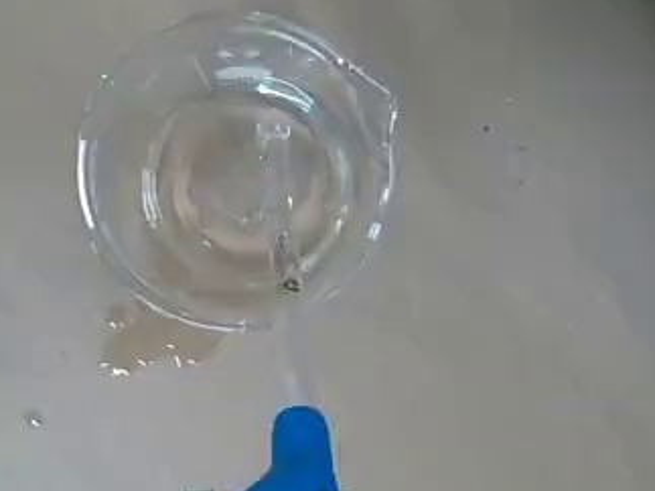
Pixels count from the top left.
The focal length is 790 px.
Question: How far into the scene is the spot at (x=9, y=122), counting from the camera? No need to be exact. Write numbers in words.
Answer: thirty-four centimetres

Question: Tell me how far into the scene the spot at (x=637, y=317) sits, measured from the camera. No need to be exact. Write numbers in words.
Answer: thirty-six centimetres

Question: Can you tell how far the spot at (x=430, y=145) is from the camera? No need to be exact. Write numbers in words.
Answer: thirty-five centimetres

